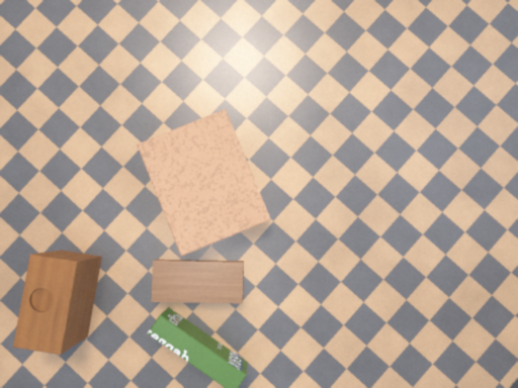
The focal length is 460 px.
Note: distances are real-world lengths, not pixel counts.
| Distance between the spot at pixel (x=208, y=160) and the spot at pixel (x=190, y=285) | 3.7 inches |
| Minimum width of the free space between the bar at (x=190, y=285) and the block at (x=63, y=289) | 1.7 inches |
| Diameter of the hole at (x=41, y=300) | 0.6 inches |
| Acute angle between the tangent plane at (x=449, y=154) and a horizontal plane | 0 deg |
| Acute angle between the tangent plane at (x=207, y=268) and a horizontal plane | 0 deg |
